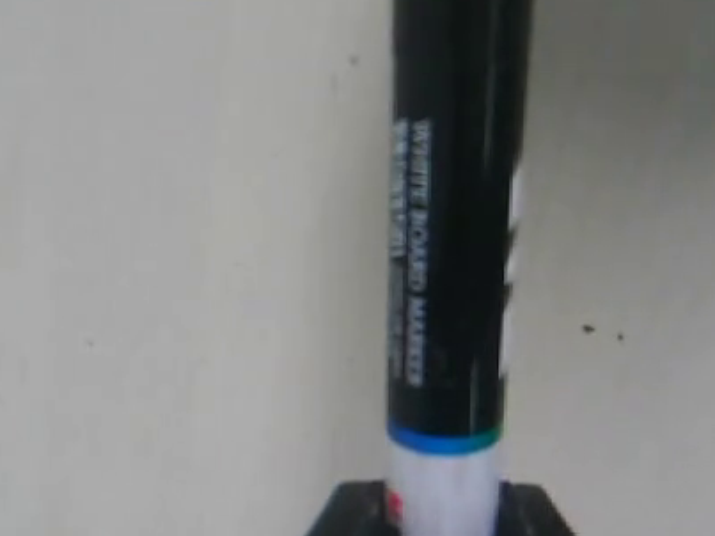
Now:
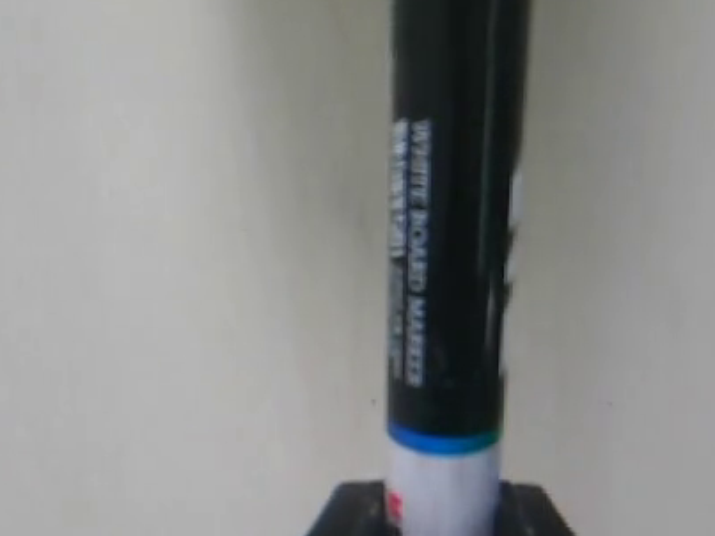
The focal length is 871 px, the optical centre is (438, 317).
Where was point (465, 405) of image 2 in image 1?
moved
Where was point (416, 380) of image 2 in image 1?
moved
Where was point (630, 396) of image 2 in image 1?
out of view
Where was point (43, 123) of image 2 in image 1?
out of view
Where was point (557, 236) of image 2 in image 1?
out of view
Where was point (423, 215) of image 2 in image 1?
moved
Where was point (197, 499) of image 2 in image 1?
out of view
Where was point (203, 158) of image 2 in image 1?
out of view
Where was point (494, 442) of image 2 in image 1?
moved
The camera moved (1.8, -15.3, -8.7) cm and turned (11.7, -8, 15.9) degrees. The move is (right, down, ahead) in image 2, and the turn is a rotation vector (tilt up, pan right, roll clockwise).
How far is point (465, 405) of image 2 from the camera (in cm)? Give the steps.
Same point in image 1: it moved, so can't triangulate
Estimated depth ≈ 9.2 cm
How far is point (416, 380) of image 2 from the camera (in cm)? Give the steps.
Same point in image 1: it moved, so can't triangulate
Estimated depth ≈ 9.2 cm
